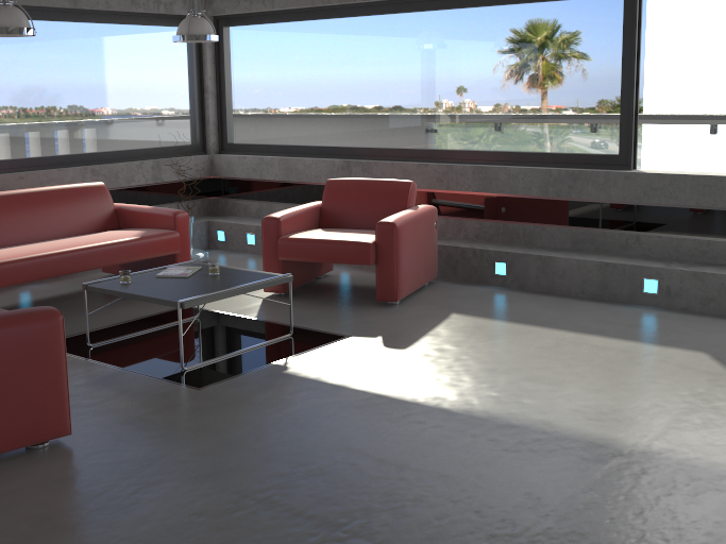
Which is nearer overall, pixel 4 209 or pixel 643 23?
pixel 4 209

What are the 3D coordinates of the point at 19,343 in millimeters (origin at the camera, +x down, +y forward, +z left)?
(330, 4273, 1575)

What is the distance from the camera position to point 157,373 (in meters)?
5.65

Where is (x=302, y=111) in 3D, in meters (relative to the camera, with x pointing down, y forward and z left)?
(-1.66, 9.69, 0.63)

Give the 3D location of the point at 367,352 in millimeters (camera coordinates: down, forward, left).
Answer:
(513, 6048, -26)

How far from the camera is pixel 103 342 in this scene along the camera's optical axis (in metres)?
6.33

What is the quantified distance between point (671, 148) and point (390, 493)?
22.6 feet

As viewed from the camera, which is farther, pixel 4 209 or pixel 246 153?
pixel 246 153

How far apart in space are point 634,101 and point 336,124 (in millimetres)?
3084

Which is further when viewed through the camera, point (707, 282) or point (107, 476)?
point (707, 282)

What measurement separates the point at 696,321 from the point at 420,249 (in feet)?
7.04

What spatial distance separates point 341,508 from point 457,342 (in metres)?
2.57

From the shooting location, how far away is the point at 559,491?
3980mm

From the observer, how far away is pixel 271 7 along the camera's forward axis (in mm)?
9468

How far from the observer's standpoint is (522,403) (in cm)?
507

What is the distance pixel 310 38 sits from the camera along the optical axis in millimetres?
9469

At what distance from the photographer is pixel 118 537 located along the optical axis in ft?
11.8

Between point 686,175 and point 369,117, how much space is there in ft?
10.4

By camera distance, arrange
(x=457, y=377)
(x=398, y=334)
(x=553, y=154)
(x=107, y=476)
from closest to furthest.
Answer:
(x=107, y=476), (x=457, y=377), (x=398, y=334), (x=553, y=154)

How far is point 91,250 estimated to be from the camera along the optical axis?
7125 mm

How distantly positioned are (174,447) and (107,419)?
59 cm

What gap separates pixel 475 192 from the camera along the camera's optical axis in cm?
840

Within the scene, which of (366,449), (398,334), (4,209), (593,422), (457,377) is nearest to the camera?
(366,449)
